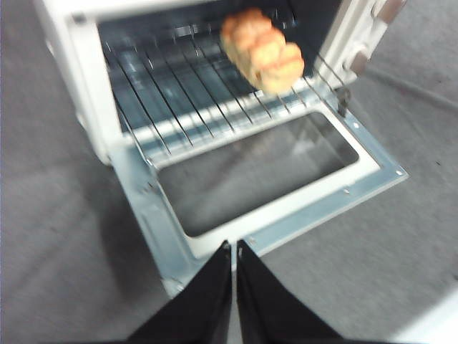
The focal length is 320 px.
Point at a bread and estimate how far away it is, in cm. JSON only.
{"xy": [264, 50], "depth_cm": 33.3}
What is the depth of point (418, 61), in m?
0.569
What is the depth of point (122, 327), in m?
0.286
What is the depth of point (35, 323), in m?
0.276
